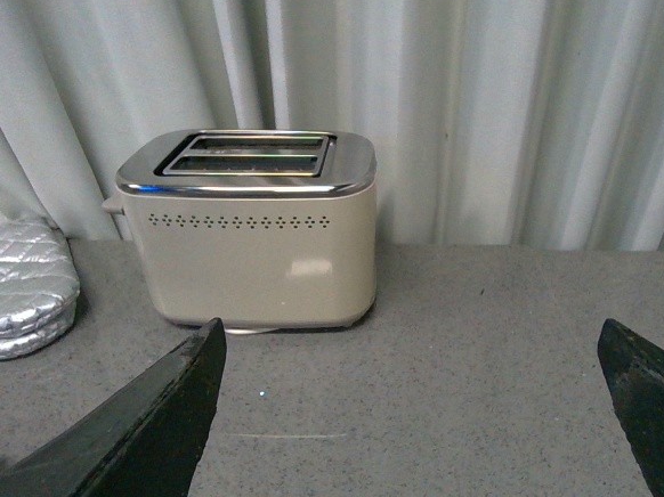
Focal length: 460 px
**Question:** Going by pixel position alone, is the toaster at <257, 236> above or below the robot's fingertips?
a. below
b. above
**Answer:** b

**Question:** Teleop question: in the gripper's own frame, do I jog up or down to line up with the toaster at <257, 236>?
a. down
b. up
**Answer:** a

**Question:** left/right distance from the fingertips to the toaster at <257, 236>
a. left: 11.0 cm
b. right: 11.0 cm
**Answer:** a

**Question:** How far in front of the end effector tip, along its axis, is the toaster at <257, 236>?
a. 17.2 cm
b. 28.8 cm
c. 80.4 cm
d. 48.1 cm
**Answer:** b

